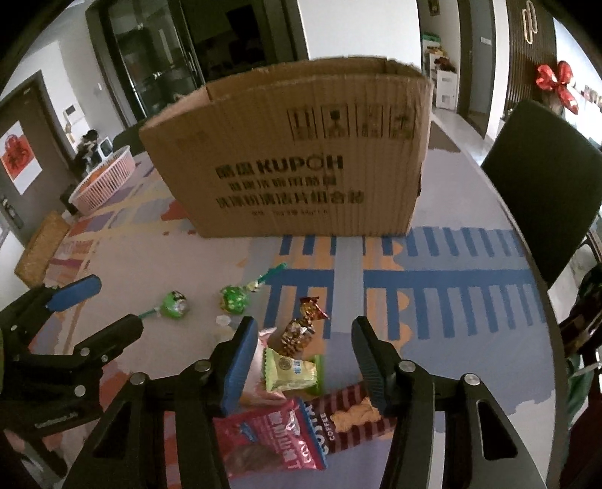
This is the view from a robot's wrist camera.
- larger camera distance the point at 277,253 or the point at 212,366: the point at 277,253
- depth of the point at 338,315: 180 millimetres
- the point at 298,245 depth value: 230 millimetres
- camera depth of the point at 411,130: 122 millimetres
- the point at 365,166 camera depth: 153 millimetres
